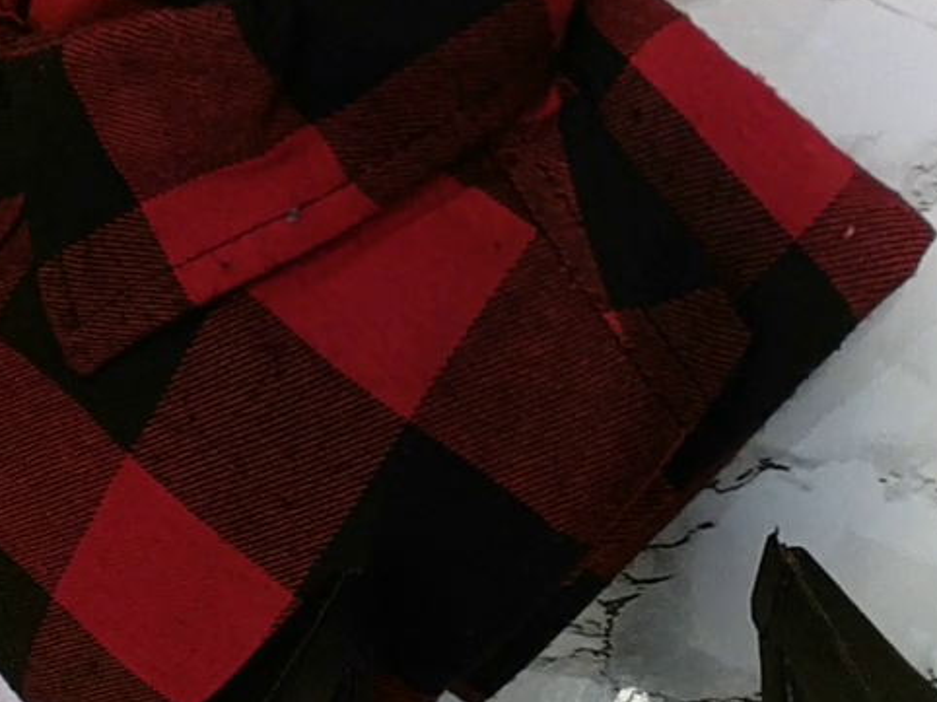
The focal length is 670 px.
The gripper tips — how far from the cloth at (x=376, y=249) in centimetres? approx. 6.2 cm
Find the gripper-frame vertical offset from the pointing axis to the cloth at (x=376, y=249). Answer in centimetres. 4.4 cm up
